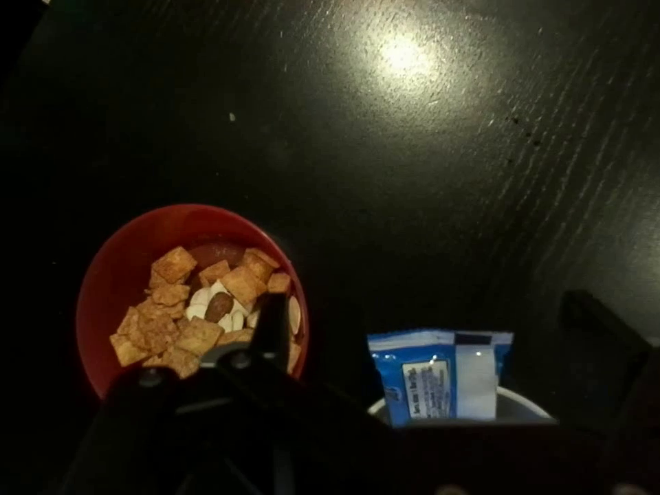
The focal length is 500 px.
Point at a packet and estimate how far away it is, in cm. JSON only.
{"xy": [440, 365], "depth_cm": 18.1}
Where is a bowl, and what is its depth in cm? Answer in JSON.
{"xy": [210, 231], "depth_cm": 27.7}
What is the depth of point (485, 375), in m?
0.183
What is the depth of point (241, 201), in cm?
29.0
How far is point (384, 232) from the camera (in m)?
0.280
